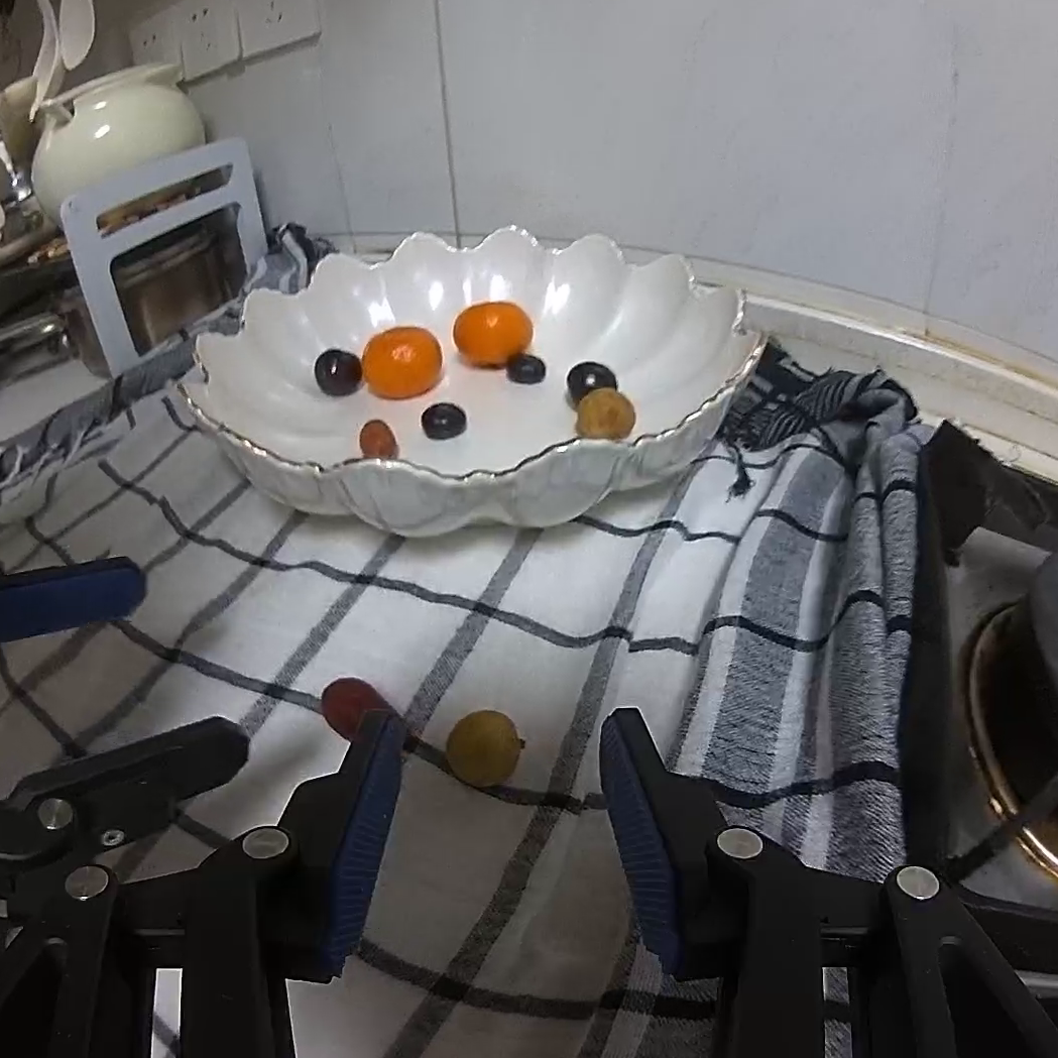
The yellow-brown round fruit at pixel [482, 744] is roughly 2.2 centimetres across.
In this photo, of the yellow-brown round fruit at pixel [482, 744] and the bowl at pixel [673, 339], the more distant one is the bowl.
